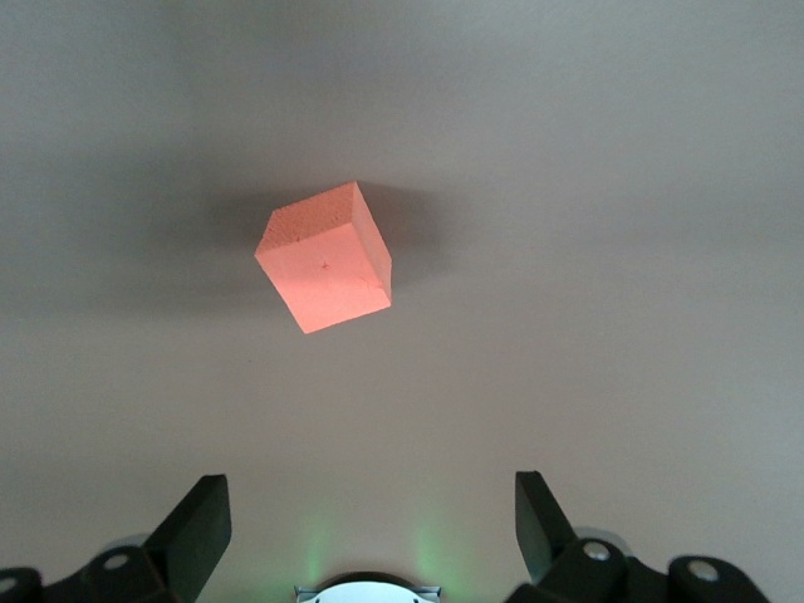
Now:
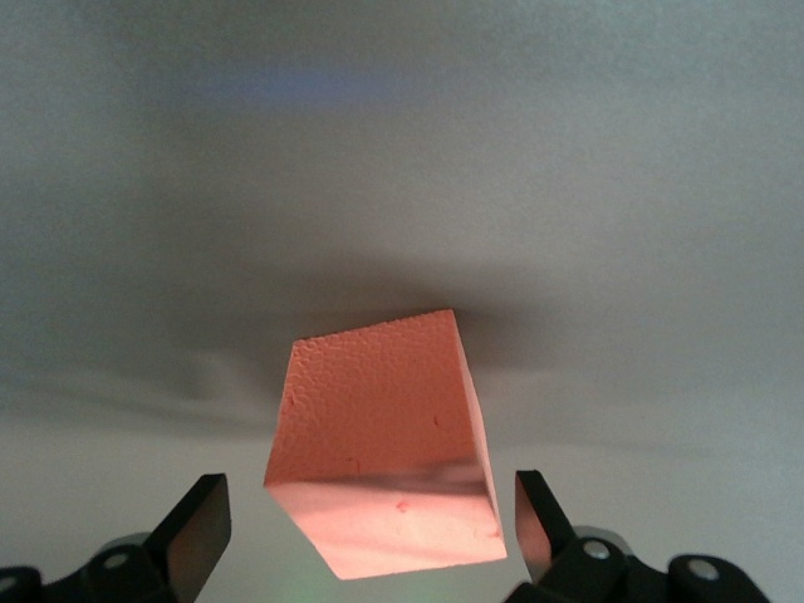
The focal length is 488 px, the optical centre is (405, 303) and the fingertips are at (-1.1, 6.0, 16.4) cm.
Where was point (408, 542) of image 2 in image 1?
[335, 295]
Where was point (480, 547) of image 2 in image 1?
[373, 297]
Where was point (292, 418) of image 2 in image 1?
[269, 233]
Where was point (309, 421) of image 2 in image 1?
[277, 232]
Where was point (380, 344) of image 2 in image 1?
[316, 201]
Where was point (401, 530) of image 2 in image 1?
[329, 287]
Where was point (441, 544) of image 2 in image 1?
[352, 296]
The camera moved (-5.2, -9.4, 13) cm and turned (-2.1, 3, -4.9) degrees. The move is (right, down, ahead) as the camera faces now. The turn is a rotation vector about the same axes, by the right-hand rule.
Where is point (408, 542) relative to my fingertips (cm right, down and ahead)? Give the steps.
In image 1: (335, 295)
Lens distortion: small
Corrected for the turn = (335, 295) rotated by (2.1, -3, 4.9) degrees = (310, 270)
Disparity in y = 270 − 542 = -272 px
Pixels from centre = 270 − 303 = -33 px
Depth = (focal length × move down − pixels from centre × move ahead) / disparity = (488 × (-9.4) − (-33) × 13) / (-272) = (-4587.2 − (-429)) / (-272) = -4158.2 / (-272) = 15.3 cm
Right of the camera = (x − centre x) × depth / focal length = (408 − 405) × 15.3 / 488 = 0.1 cm
Down from the camera = (y − centre y) × depth / focal length = (542 − 303) × 15.3 / 488 = 7.5 cm
From the fingertips = (right, down, depth) − fingertips = (0.1, 7.5, 15.3) − (-1.1, 6.0, 16.4) = (1.2, 1.5, -1.1) cm
Would the fingertips close on that exact spot? maybe
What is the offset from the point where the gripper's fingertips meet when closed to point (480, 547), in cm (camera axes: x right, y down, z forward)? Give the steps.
In image 1: (373, 297)
Lens distortion: small
Corrected for the turn = (373, 297) rotated by (2.1, -3, 4.9) degrees = (349, 275)
Disparity in y = 275 − 547 = -272 px
Pixels from centre = 275 − 303 = -28 px
Depth = (focal length × move down − pixels from centre × move ahead) / disparity = (488 × (-9.4) − (-28) × 13) / (-272) = (-4587.2 − (-364)) / (-272) = -4223.2 / (-272) = 15.5 cm
Right of the camera = (x − centre x) × depth / focal length = (480 − 405) × 15.5 / 488 = 2.4 cm
Down from the camera = (y − centre y) × depth / focal length = (547 − 303) × 15.5 / 488 = 7.8 cm
From the fingertips = (right, down, depth) − fingertips = (2.4, 7.8, 15.5) − (-1.1, 6.0, 16.4) = (3.5, 1.8, -0.9) cm
Would the fingertips close on that exact spot? no
